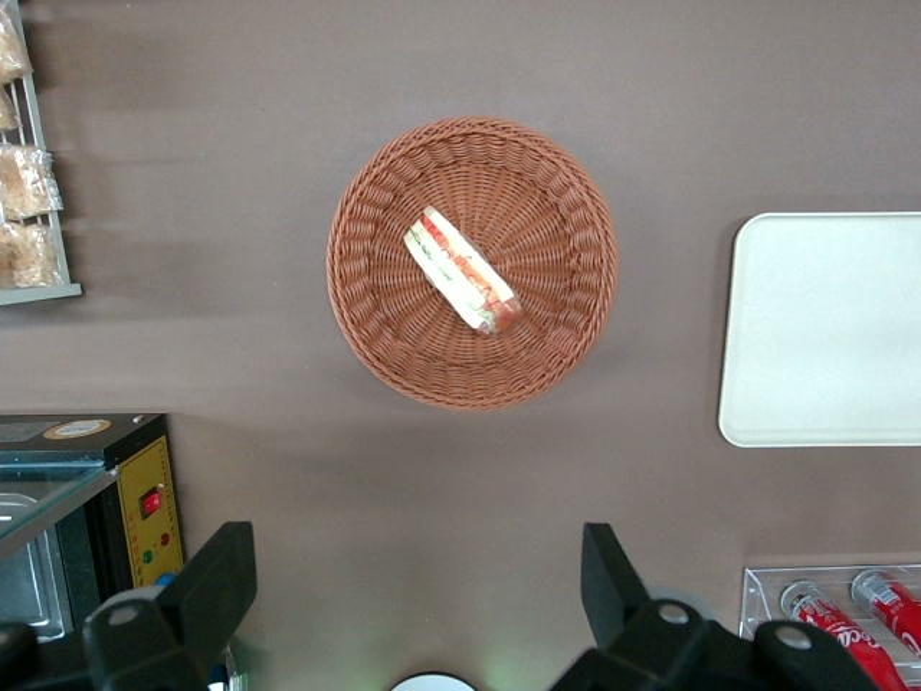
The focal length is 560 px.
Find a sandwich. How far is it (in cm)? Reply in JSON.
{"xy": [461, 271], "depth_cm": 52.1}
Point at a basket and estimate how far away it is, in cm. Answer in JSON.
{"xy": [374, 331], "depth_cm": 60.2}
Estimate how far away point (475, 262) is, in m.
0.520
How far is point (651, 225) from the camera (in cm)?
60.5
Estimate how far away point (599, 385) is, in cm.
64.3
